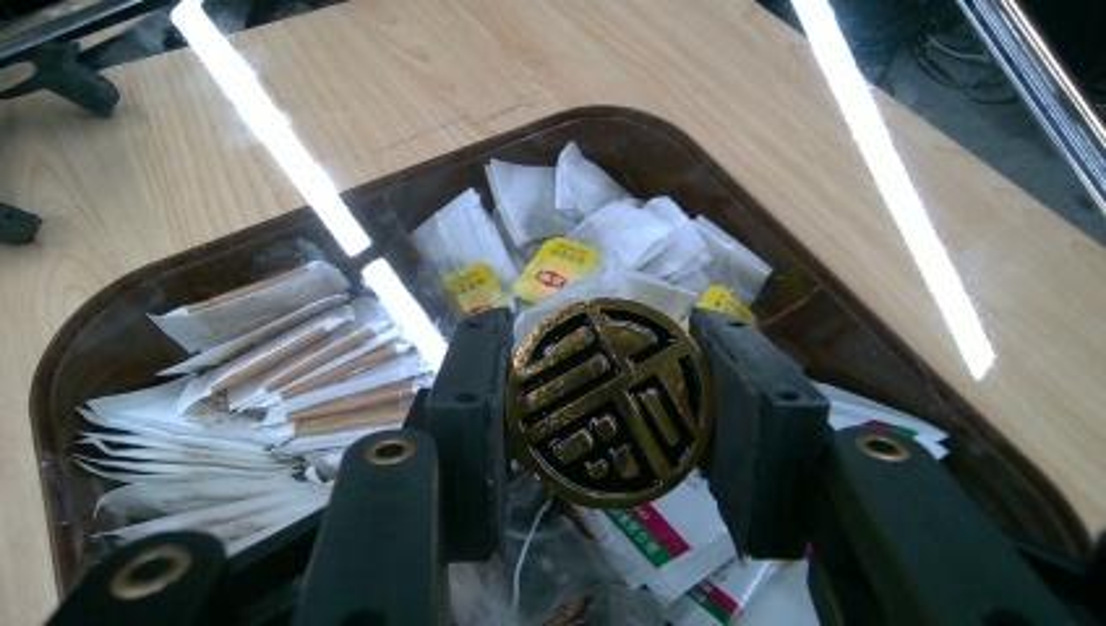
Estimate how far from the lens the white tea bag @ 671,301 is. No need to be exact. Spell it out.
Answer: twenty-one centimetres
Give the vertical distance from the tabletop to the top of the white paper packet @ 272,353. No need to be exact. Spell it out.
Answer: four centimetres
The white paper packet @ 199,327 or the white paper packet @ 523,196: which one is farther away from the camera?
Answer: the white paper packet @ 523,196
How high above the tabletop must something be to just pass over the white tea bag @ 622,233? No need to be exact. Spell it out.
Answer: six centimetres
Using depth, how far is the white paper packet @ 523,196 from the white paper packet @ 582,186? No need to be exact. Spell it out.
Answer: three centimetres
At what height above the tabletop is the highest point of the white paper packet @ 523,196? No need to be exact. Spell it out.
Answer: five centimetres
